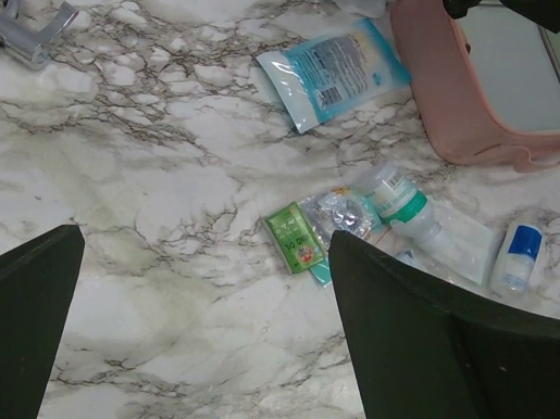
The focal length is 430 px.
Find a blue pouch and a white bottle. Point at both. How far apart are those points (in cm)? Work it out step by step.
Blue pouch: pixel (333, 73), depth ~ 45.7 cm
White bottle: pixel (517, 257), depth ~ 44.1 cm
Gap across the image ~ 27.3 cm
Depth gap = 45.7 - 44.1 = 1.6 cm
Total distance = sqrt(gap across the image**2 + depth gap**2) = sqrt(27.3**2 + 1.6**2) = 27.3 cm
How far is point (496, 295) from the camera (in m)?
0.44
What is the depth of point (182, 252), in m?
0.38
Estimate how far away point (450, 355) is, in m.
0.07
